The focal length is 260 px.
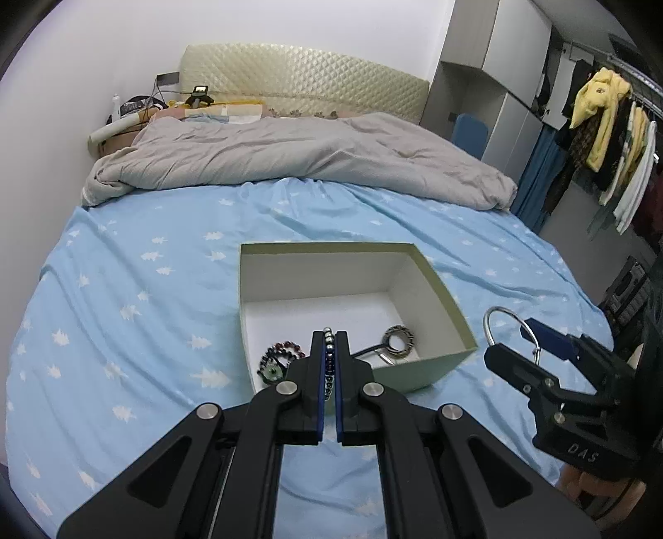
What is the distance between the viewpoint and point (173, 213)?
18.19 inches

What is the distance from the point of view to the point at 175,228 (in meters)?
0.432

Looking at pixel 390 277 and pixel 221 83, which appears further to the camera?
pixel 221 83

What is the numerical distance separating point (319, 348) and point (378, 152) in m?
0.954

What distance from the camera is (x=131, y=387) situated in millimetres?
213

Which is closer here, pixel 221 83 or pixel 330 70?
pixel 221 83

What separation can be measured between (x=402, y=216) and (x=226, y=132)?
2.422 ft

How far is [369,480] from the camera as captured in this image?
201mm

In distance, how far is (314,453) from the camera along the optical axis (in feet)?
0.714

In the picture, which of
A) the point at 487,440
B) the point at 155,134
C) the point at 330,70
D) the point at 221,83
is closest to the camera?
the point at 487,440

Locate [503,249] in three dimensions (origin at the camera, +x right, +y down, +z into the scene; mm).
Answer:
(542, -74, 651)

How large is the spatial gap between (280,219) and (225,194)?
174mm

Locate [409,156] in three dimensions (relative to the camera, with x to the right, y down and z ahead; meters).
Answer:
(0.348, -0.503, 0.973)

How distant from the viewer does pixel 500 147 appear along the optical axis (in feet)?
4.900

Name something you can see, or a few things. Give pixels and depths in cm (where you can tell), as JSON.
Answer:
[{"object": "bead chain", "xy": [329, 343]}, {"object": "box", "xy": [431, 286], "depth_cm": 32.0}]

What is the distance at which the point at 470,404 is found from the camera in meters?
0.285

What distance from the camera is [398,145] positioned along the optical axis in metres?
1.002

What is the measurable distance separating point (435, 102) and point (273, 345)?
6.907 ft
